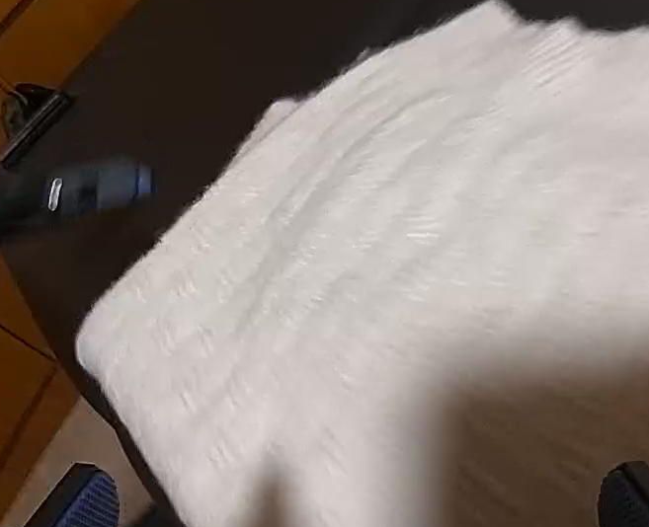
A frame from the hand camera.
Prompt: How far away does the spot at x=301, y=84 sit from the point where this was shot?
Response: 40.6 centimeters

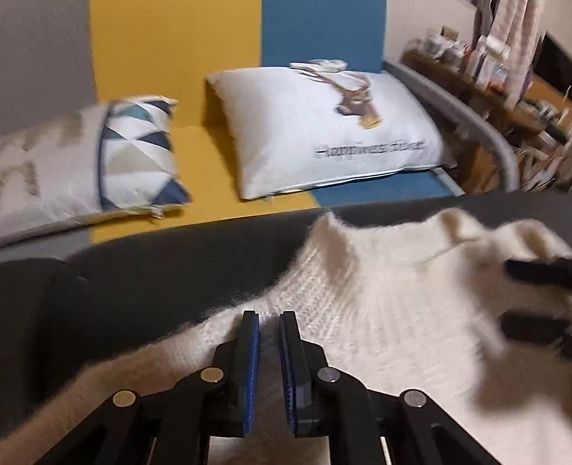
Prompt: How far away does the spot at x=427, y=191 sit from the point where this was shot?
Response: 56.6 centimeters

